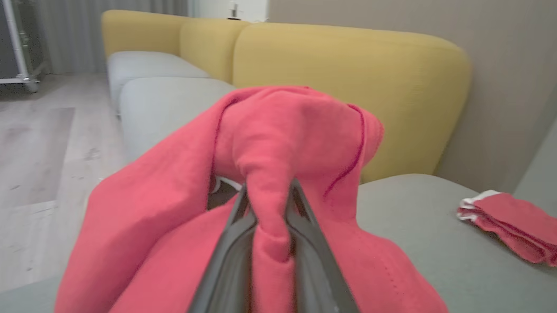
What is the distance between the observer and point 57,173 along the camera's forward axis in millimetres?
1036

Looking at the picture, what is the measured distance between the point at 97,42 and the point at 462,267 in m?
3.575

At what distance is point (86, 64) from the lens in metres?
2.779

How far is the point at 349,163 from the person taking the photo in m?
0.126

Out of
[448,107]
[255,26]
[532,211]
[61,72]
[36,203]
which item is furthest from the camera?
[61,72]

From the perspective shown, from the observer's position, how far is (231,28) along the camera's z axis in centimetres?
152.4

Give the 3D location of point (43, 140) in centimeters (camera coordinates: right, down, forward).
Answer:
(-123.0, -8.5, 128.0)

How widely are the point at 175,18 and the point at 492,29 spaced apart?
2398mm

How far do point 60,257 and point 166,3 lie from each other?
10.394 ft

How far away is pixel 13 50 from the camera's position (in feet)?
5.364

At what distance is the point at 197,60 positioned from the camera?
197.8 cm

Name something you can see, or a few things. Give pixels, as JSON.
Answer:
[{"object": "red cloth", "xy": [271, 173]}]

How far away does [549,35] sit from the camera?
2.079 feet

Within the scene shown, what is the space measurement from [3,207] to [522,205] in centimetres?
144.0

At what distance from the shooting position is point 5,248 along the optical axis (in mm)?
678

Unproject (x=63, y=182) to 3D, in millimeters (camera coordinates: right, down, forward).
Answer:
(-865, 106, 991)

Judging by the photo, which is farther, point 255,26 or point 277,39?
point 255,26

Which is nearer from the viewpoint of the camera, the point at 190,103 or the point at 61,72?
the point at 190,103
